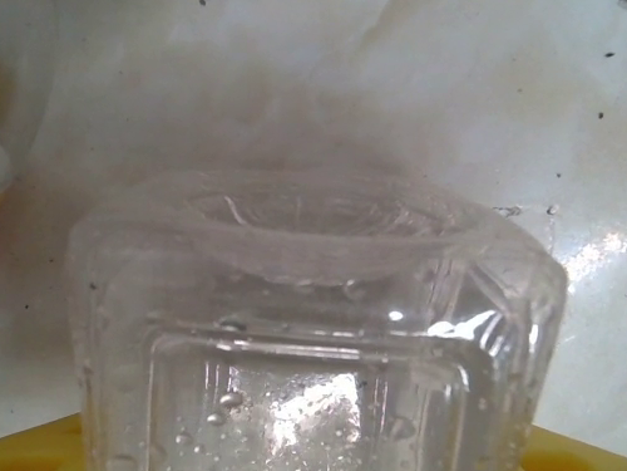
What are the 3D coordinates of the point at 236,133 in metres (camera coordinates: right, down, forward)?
(-0.016, -0.021, 0.102)

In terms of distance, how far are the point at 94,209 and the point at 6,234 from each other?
2.2cm

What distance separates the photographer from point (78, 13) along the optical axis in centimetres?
9.7

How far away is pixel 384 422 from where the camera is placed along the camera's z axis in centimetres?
6.4

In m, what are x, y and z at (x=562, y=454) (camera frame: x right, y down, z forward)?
(0.036, 0.032, 0.073)

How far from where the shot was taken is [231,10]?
9.8 cm

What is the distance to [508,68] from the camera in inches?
4.00

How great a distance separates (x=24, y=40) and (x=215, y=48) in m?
0.039

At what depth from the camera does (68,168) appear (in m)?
0.103

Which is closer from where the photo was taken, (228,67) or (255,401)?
(255,401)

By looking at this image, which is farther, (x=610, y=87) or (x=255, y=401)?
(x=610, y=87)

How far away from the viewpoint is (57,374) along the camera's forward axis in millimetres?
112

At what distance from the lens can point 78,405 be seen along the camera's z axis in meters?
0.113

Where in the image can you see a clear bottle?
(312,382)

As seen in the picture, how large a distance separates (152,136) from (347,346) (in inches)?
2.53

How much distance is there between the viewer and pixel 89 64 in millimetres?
99

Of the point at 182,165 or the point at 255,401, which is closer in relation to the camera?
the point at 255,401

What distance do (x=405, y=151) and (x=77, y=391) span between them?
0.093 m
